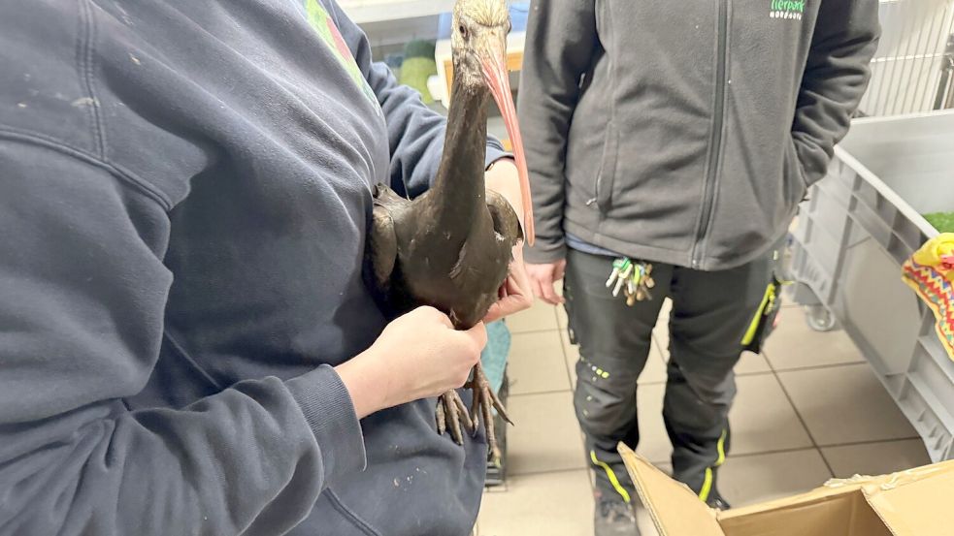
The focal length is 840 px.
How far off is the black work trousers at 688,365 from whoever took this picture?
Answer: 258.4cm.
